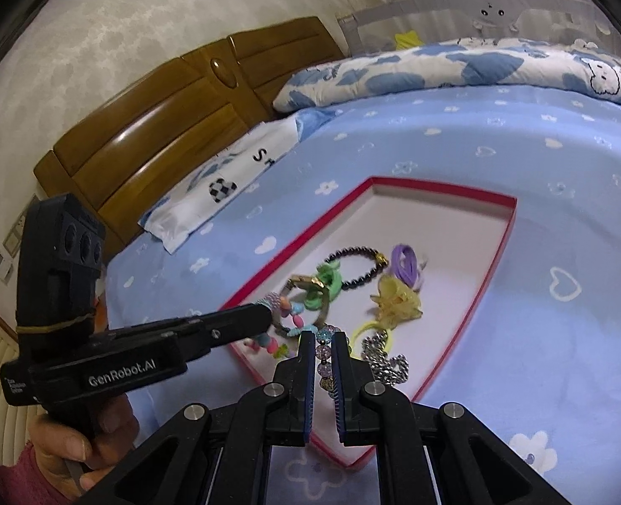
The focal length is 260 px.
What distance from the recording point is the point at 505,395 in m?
0.115

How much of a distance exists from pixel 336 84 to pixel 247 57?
0.489 m

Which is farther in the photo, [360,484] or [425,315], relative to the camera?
[425,315]

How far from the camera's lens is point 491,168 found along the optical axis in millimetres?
290

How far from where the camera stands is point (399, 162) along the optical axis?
1.333 feet

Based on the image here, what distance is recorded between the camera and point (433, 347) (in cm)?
16.9

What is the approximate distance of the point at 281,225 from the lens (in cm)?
41.5

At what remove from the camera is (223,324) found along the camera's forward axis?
0.140 m

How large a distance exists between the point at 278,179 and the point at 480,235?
1.523ft

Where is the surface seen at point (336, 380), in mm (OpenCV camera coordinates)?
(9, 47, 87)

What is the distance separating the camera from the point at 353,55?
135.6cm

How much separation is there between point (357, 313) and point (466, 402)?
4.88 inches

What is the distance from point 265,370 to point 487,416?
0.187 metres

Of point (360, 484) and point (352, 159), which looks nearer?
point (360, 484)

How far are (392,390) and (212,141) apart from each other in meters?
1.112

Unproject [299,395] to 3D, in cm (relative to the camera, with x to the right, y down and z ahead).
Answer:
(-0.4, 4.7, 7.7)

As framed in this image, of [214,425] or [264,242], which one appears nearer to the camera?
[214,425]

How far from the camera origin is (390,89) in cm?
77.2

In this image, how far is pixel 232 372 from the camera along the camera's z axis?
23.1cm

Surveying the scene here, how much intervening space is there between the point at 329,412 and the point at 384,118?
67.1 cm

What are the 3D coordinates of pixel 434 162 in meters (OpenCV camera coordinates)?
(0.195, -0.147, 0.361)

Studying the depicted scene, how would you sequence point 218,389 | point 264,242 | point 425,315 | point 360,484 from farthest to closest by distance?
point 264,242 > point 218,389 > point 425,315 > point 360,484

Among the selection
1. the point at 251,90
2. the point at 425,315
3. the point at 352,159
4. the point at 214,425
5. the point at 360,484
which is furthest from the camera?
the point at 251,90
